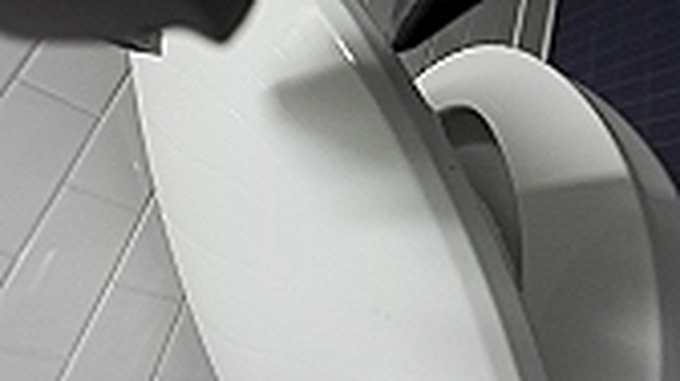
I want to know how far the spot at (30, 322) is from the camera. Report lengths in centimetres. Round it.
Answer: 32 cm
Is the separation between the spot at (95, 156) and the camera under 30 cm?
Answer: no
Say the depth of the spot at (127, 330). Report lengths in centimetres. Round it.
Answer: 37 cm
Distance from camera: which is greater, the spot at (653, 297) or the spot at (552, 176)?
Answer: the spot at (552, 176)
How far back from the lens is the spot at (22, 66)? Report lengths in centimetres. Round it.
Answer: 33 cm
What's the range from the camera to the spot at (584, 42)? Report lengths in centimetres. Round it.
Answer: 82 cm
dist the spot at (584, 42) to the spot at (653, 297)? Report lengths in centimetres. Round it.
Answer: 82 cm
